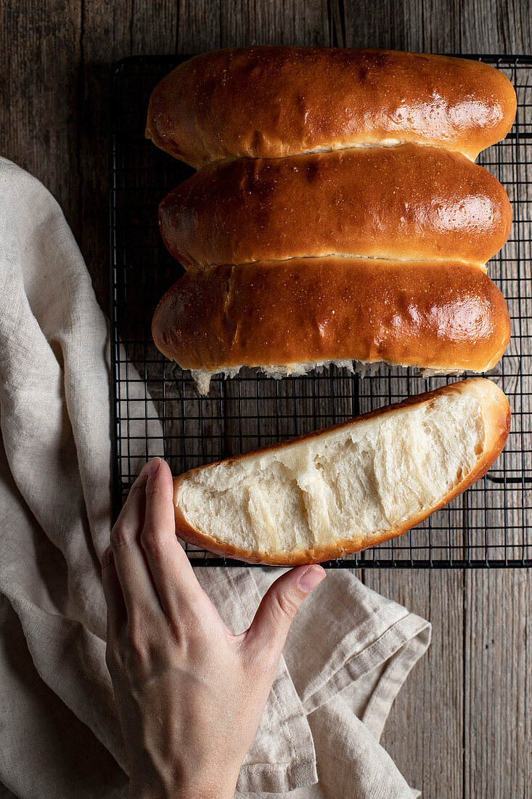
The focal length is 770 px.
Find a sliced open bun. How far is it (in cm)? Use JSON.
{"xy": [344, 479], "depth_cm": 38.5}
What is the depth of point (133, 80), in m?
0.453
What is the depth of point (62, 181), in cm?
46.6
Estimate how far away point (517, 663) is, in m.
0.471
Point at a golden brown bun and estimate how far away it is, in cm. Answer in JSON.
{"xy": [325, 104], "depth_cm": 37.3}
